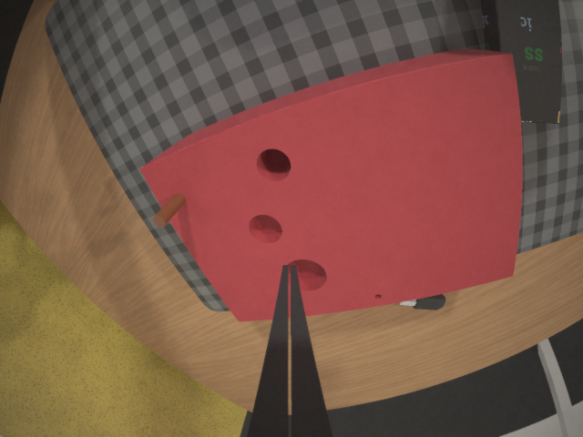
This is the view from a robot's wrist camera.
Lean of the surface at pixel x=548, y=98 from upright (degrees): 90
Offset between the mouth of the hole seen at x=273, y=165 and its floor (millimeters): 19
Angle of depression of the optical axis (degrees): 56
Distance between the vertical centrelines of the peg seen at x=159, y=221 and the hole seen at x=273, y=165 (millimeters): 62
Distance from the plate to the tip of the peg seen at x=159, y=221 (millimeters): 25
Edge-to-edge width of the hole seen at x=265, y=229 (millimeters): 20
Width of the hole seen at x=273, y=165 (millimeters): 18
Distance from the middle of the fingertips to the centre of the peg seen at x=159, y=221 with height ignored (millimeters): 74
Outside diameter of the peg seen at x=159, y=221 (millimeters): 8
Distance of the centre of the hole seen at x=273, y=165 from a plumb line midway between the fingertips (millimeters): 32
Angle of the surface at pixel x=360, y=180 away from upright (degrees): 90
